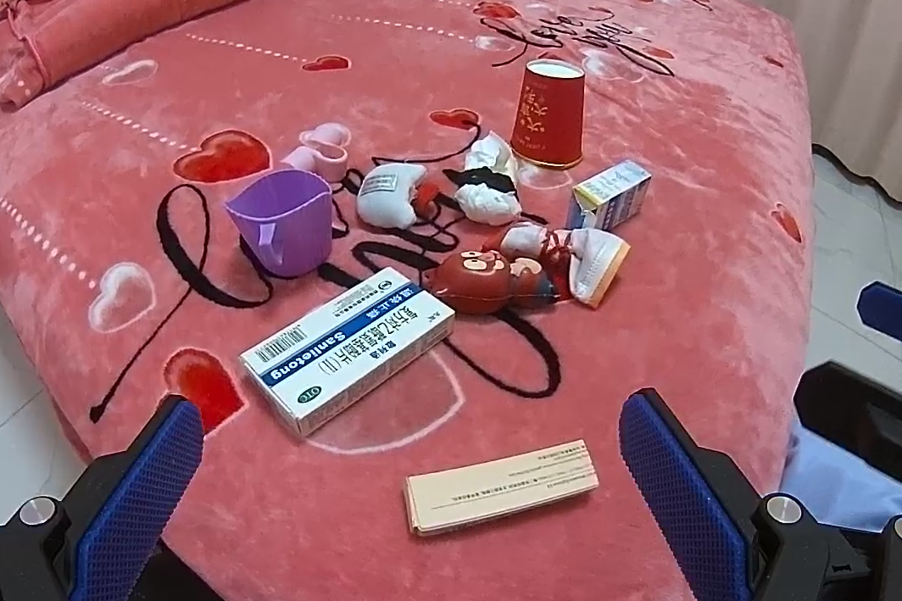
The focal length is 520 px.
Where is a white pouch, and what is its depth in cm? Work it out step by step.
Pixel: (389, 193)
Edge pixels: (359, 189), (413, 198)
Span in the image = sqrt((413 - 359)**2 + (198 - 189)**2) = 55 px
Actual span ~ 4.1 cm
Depth = focal length * actual span / span in the image = 520 * 4.1 / 55 = 38.8 cm
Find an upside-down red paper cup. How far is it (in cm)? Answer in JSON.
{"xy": [550, 114], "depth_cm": 41.3}
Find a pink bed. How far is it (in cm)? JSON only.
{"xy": [667, 206], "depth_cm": 40.4}
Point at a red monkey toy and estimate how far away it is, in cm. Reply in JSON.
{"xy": [498, 278], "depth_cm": 31.1}
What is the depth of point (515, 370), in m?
0.287
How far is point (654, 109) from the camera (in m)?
0.544
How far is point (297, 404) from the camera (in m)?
0.245
